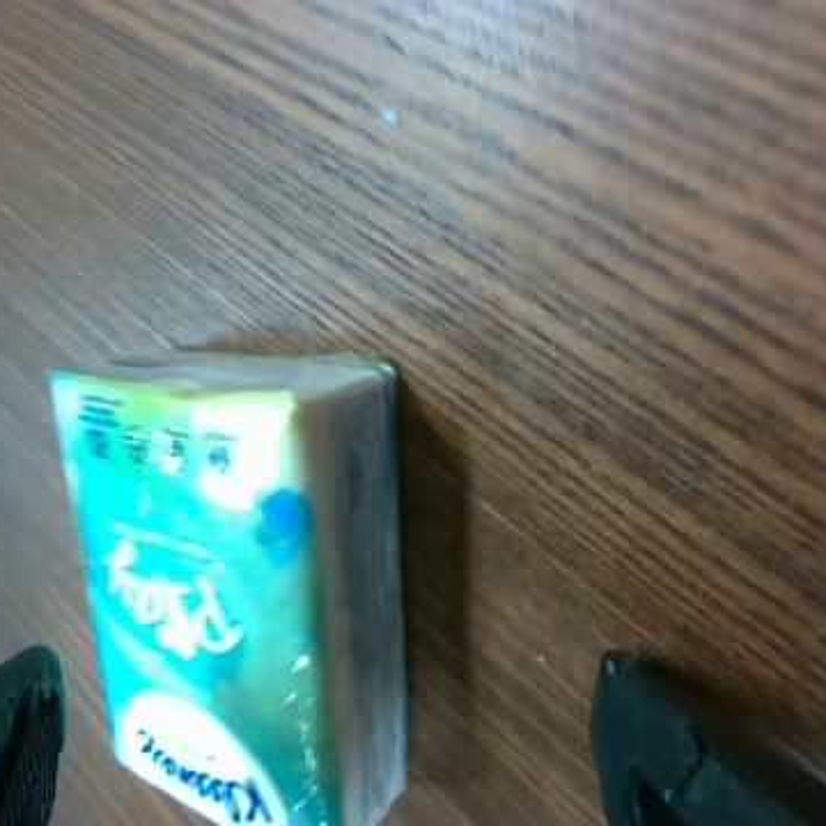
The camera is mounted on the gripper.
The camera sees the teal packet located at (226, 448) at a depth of 97 mm.
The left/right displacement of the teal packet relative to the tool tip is 13 mm left.
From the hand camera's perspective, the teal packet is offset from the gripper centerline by 26 mm up.
